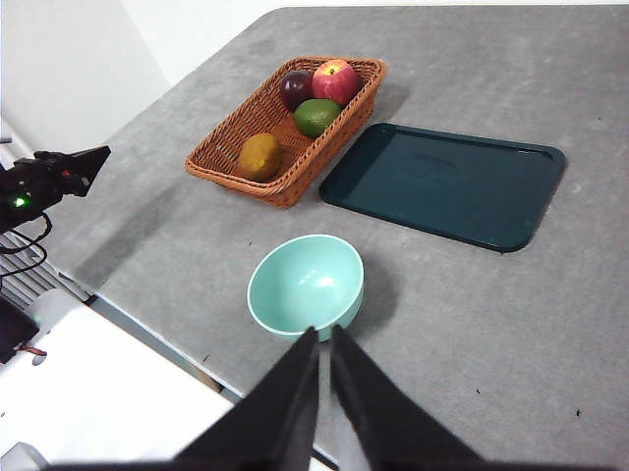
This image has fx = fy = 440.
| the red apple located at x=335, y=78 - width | 7.0 cm |
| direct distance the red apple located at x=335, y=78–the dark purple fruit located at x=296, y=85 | 7.2 cm |
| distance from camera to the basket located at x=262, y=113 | 70.3 cm |
